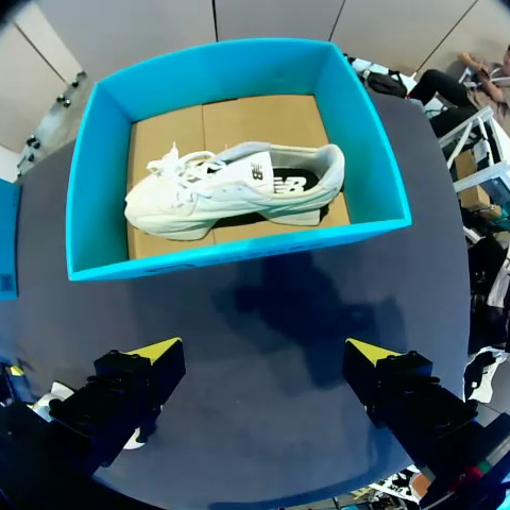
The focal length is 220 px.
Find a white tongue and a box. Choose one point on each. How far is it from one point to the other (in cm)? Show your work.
White tongue: at (253, 169), depth ≈ 22.5 cm
Box: at (278, 119), depth ≈ 33.1 cm
Gap across the image ≈ 15.2 cm
Depth gap = 33.1 - 22.5 = 10.6 cm
Distance = √(gap across the image² + depth gap²) = √(15.2² + 10.6²) = 18.5 cm
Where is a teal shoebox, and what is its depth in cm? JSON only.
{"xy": [220, 71], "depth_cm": 25.2}
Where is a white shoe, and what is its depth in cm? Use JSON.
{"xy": [284, 183], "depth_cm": 28.2}
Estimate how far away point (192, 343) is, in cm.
31.4
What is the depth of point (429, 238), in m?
0.34
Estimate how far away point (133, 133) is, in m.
0.31
